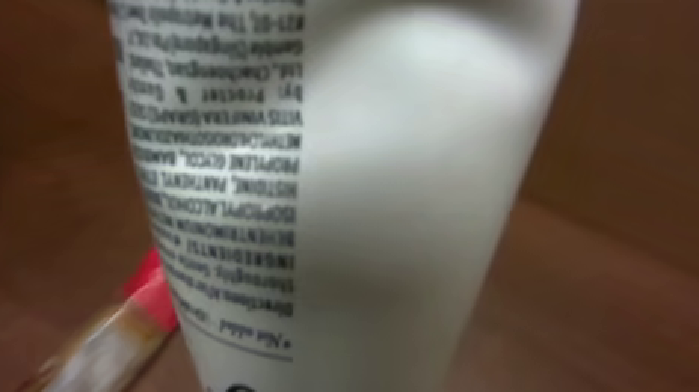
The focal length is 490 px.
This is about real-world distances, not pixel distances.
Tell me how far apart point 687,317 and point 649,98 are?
233 millimetres

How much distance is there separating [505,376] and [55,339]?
41.7 cm

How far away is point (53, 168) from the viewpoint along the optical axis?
531 mm

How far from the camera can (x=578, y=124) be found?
47.5 centimetres

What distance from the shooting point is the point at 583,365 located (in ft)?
1.550

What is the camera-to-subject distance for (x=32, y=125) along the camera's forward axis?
0.558 metres

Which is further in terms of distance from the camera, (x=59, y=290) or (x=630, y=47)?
(x=59, y=290)

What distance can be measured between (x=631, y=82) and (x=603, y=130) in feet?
0.190

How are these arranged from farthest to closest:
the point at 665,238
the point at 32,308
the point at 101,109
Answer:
the point at 101,109, the point at 665,238, the point at 32,308

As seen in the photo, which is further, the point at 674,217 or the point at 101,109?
the point at 101,109

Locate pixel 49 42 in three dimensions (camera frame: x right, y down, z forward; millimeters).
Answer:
(-411, -210, 634)

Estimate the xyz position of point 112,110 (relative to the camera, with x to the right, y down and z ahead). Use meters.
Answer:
(-0.292, -0.105, 0.580)

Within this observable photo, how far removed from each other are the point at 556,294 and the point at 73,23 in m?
0.704

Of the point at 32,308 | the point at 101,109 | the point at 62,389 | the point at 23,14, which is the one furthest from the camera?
the point at 23,14

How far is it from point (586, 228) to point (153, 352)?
461 millimetres

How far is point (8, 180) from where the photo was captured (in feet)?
1.696

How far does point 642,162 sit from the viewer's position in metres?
0.474

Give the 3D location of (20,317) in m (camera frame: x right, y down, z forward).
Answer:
(-0.313, 0.116, 0.441)

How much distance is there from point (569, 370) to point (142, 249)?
0.430 meters

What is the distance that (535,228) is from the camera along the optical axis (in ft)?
1.791

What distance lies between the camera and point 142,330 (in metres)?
0.402

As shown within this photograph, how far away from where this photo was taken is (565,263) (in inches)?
20.75

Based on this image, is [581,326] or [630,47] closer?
[630,47]
